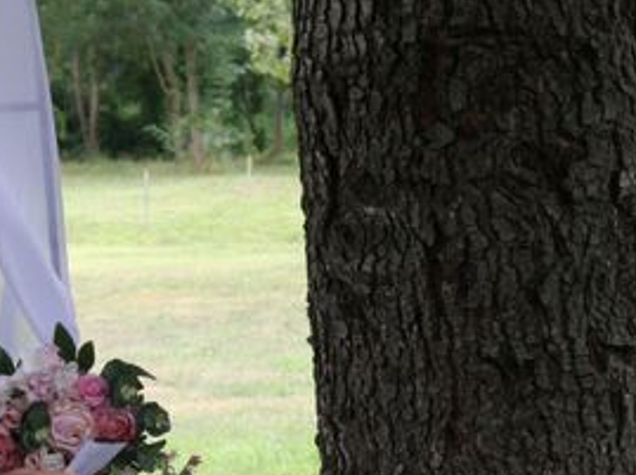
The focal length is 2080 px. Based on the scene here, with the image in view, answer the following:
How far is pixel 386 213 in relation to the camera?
5.22 metres

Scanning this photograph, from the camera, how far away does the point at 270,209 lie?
120 ft

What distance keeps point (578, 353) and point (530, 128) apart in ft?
1.88

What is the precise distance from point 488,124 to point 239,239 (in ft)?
86.7

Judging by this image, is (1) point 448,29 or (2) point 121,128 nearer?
(1) point 448,29

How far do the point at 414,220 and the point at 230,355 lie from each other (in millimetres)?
13598

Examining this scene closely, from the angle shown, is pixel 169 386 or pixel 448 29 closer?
pixel 448 29

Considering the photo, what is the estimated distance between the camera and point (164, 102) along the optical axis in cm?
5705

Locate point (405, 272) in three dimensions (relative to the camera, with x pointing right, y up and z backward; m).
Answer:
(0.22, -0.09, -5.20)

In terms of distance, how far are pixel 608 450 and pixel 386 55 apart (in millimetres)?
1135

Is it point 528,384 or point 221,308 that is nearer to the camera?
point 528,384

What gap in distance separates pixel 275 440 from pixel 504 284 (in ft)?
29.6

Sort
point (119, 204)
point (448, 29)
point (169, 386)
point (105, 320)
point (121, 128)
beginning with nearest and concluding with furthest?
point (448, 29), point (169, 386), point (105, 320), point (119, 204), point (121, 128)

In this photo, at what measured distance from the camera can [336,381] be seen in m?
5.37

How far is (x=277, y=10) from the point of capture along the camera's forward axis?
32801 mm

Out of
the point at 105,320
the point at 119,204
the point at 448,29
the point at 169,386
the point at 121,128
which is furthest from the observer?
the point at 121,128

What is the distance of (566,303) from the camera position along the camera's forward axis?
513cm

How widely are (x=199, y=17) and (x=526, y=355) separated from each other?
50862 mm

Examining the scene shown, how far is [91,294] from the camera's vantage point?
78.7ft

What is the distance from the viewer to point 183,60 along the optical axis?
186 ft

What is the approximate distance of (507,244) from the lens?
16.8 feet

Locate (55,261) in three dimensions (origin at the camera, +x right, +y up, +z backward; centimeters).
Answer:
(-56, -5, -453)

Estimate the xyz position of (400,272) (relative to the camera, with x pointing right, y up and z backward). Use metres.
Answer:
(0.21, -0.09, -5.21)
